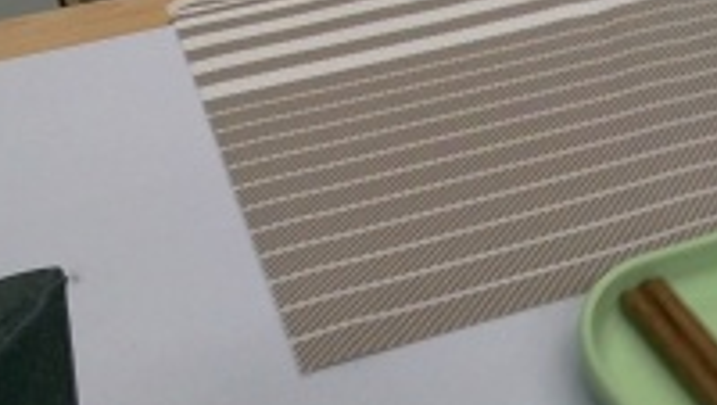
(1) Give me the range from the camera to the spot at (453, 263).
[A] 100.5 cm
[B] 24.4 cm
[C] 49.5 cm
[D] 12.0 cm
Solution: [B] 24.4 cm
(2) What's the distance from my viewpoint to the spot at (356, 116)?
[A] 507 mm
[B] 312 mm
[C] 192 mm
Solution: [B] 312 mm
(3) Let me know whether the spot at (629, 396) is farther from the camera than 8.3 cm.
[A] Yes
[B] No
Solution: [A] Yes
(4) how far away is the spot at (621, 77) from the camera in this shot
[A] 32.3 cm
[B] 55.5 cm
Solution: [A] 32.3 cm
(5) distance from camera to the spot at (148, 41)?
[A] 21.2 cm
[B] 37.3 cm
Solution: [B] 37.3 cm
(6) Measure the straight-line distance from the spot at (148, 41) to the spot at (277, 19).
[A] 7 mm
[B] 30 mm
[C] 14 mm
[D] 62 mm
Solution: [D] 62 mm
